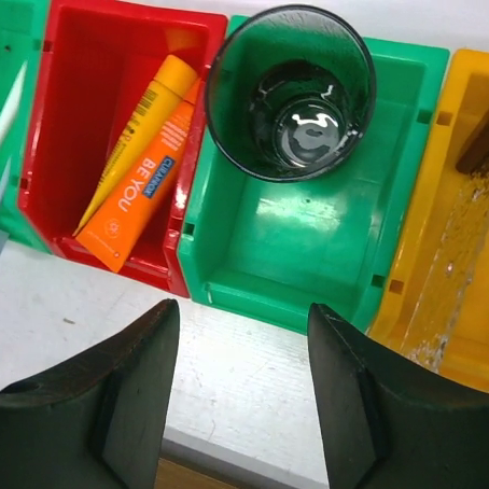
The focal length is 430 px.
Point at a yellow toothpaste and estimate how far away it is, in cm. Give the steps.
Location: (173, 78)
Edges: (81, 217), (184, 63)
Apparent size = sqrt((184 - 81)^2 + (217 - 63)^2) = 185 px
True size ≈ 14.1 cm
Depth = focal length * true size / apparent size = 430 * 14.1 / 185 = 32.8 cm
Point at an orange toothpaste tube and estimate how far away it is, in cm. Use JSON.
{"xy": [114, 228], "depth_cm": 30.3}
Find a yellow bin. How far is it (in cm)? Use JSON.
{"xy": [480, 78], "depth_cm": 20.8}
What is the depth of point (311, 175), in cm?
19.9
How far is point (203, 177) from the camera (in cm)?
24.8
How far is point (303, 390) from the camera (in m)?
0.326
